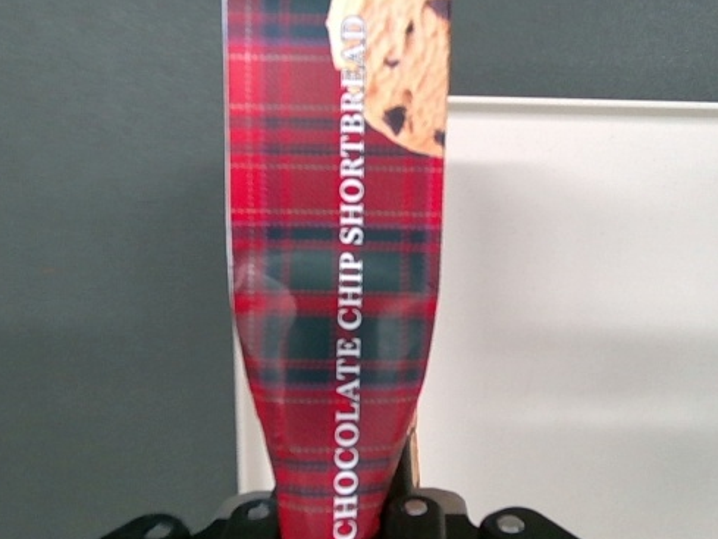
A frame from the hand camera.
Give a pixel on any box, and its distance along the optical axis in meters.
[341, 282], 0.10 metres
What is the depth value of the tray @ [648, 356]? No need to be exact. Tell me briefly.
From the lens, the tray @ [648, 356] is about 0.30 metres away.
